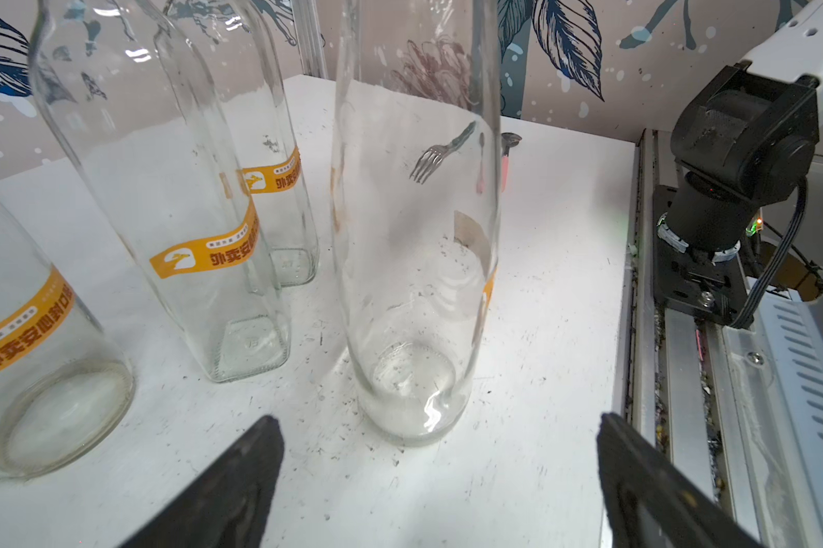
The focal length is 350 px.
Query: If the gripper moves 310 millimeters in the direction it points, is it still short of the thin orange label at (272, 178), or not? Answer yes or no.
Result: no
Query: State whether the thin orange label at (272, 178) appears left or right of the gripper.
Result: The answer is left.
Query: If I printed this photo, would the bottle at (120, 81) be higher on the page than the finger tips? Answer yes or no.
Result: Yes.
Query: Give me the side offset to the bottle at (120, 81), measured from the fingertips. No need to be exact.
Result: Estimate: 12 centimeters left.
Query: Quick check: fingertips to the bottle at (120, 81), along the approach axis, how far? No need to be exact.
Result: 8 centimeters forward.
